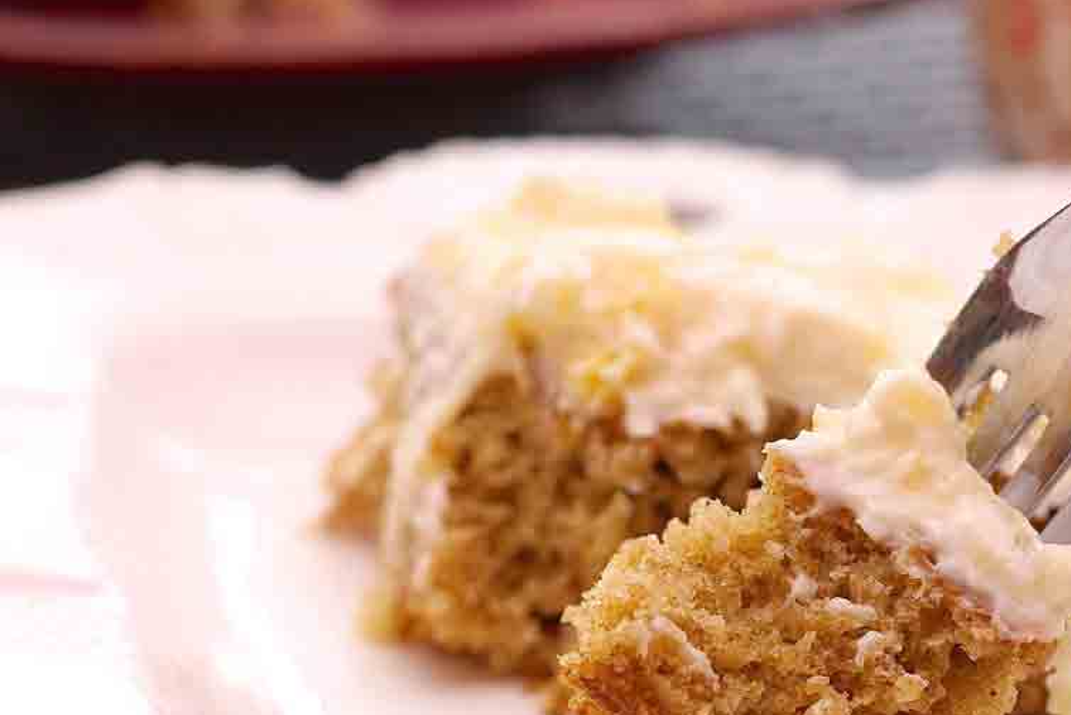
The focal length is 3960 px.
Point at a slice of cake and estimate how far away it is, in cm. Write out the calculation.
Pixel: (590, 401)
Edges: (355, 528), (928, 273)
Apparent size = sqrt((928 - 355)^2 + (528 - 273)^2) = 627 px
Real size ≈ 6.8 cm
Depth = focal length * real size / apparent size = 3960 * 6.8 / 627 = 42.9 cm
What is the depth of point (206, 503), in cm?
46.5
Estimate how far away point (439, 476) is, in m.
0.43
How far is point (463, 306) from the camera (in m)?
0.43
